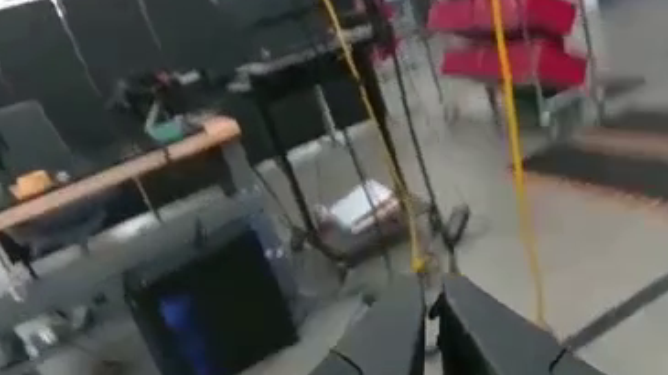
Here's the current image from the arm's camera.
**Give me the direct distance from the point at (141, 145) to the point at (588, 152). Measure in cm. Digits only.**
214.4

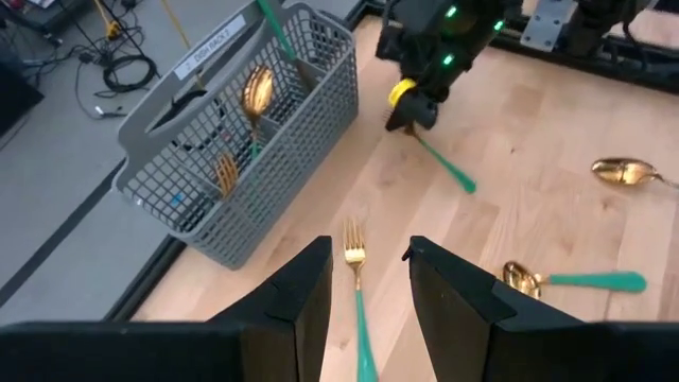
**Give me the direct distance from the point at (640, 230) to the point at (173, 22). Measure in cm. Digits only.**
241.4

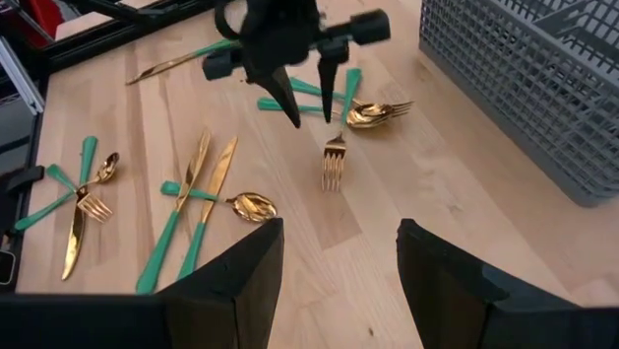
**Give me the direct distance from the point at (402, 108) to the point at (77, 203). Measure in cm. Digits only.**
46.1

